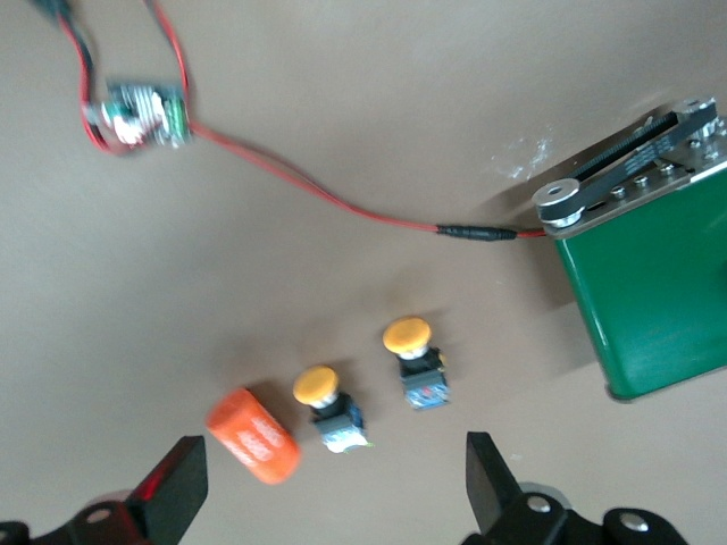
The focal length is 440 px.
### If someone pokes the left side of the orange cylinder at (239,420) from the camera's perspective, does it slide farther or closer with respect to the yellow button at (410,334)?
Closer

### If a push sent the orange cylinder at (239,420) sliding away from the yellow button at (410,334), which direction would it head from the camera's viewpoint, right or left?
Left

